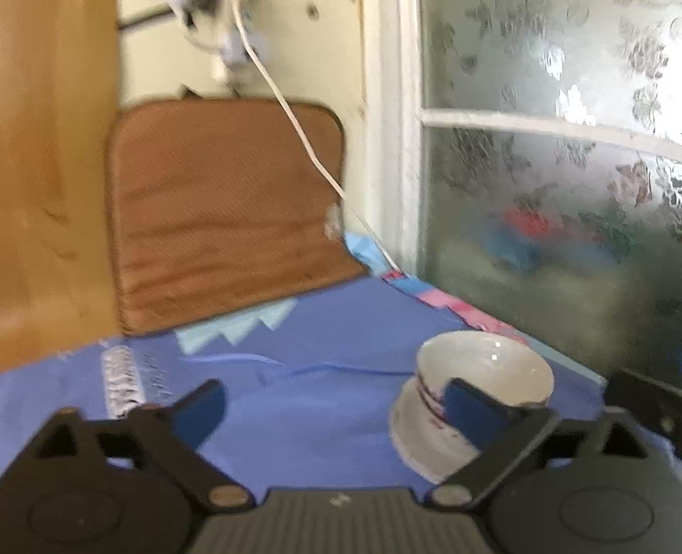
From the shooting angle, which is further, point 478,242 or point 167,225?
point 478,242

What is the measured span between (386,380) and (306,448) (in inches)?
3.89

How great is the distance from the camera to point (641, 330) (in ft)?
1.22

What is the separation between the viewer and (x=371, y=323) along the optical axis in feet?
1.35

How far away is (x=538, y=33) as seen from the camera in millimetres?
374

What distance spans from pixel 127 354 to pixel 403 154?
534 mm

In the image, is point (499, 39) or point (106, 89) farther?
point (499, 39)

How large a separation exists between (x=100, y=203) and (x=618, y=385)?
0.55 metres

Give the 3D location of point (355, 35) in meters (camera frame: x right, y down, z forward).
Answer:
(0.026, -0.432, 0.570)

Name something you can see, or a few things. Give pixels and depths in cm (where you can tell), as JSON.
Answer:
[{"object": "blue cloth", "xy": [290, 404], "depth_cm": 28.9}, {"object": "wooden board", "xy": [12, 166]}, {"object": "brown cushion", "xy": [225, 212], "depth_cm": 51.4}, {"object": "white cable", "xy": [309, 149]}, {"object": "frosted window", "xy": [573, 151]}]

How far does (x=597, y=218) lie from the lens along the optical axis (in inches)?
15.65

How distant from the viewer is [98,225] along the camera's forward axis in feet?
1.41

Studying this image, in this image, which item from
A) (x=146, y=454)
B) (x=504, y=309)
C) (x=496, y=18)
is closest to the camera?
(x=146, y=454)

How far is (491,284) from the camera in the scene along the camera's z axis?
583 millimetres

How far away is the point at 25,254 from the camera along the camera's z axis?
0.37m

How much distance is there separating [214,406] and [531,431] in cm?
9.9

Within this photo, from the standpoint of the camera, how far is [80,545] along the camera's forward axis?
1.45 inches

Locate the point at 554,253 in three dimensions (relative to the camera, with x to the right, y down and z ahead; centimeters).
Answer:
(30.1, -3.6, 47.1)
